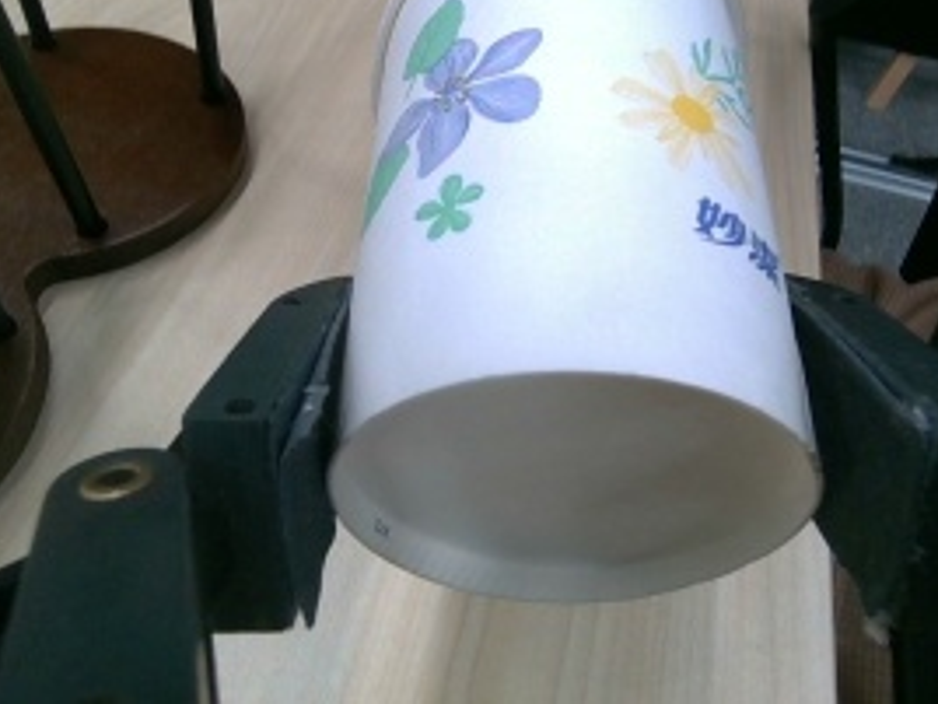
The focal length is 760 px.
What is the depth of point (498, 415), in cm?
6.6
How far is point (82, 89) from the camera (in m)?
0.246
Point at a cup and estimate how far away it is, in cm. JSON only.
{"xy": [572, 267], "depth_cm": 6.6}
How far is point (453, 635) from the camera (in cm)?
16.7
